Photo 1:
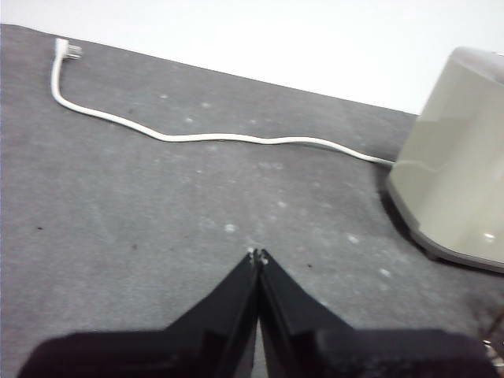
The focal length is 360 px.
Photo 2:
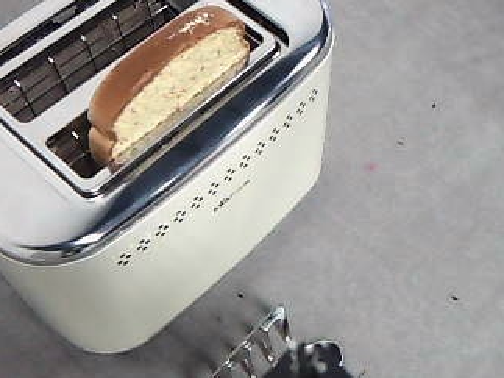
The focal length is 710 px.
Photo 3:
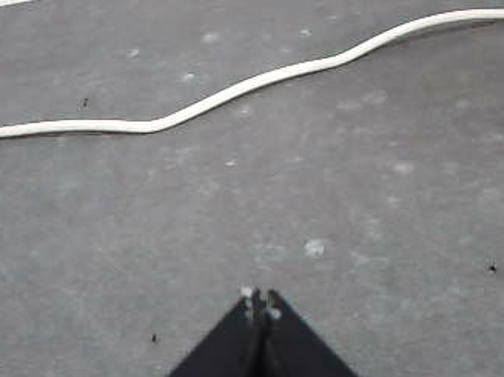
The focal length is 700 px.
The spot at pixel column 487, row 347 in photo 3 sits 26.3 cm from the camera.
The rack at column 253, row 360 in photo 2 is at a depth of 52.1 cm.
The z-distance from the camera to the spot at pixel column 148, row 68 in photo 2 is 38.6 cm.
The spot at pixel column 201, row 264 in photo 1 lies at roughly 28.4 cm from the camera.
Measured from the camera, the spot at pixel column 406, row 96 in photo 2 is 64.6 cm away.
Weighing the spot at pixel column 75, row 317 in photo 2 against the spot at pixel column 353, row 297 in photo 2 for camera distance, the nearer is the spot at pixel column 75, row 317 in photo 2.
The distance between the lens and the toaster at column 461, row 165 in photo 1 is 31.2 cm.
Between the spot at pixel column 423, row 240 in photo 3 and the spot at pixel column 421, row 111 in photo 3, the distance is 11.9 cm.
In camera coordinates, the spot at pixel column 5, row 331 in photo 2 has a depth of 54.0 cm.
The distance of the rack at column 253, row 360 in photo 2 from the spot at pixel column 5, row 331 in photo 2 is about 18.6 cm.
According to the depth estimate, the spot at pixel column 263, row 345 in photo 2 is 52.5 cm from the camera.
